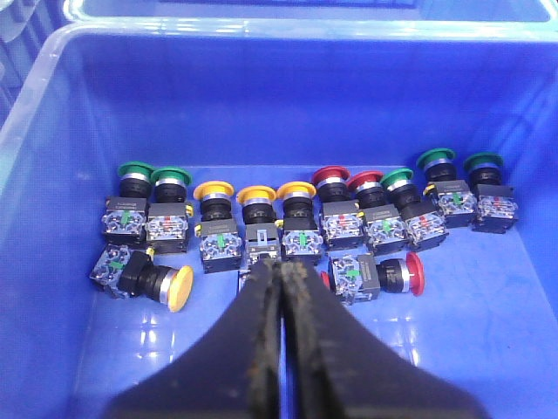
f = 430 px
depth reading for point [94, 248] (m) = 0.357
sensor-to-point [62, 64] distance (m) = 0.306
more distant of point [28, 200] / point [4, 97] = point [4, 97]
depth of point [373, 182] (m) = 0.414
point [373, 182] to point [94, 248] straight line (m) = 0.256
point [479, 113] z distance from camera (m) = 0.408
